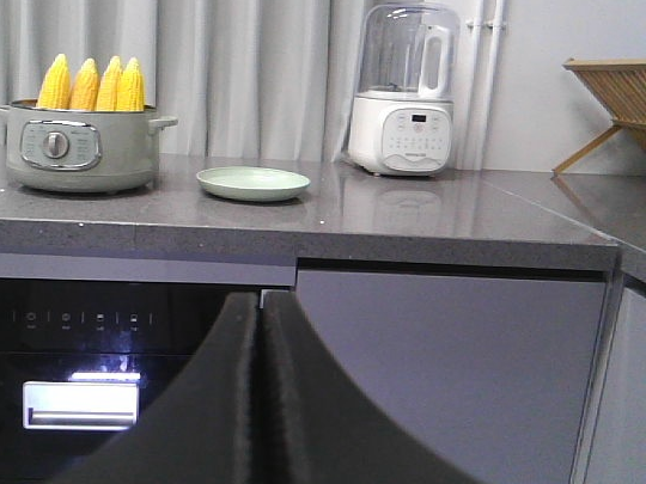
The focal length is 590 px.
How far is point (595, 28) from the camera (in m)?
1.419
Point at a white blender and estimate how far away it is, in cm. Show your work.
Position in the image: (400, 135)
Opposite edges: (397, 175), (408, 4)
Span in pixels = √((408 − 397)² + (175 − 4)²) = 171 px
Actual span ≈ 35.8 cm
Distance from the camera = focal length × actual span ÷ span in pixels = 590 × 35.8 ÷ 171 = 123.5 cm
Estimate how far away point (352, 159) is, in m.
1.365
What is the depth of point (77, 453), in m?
0.889
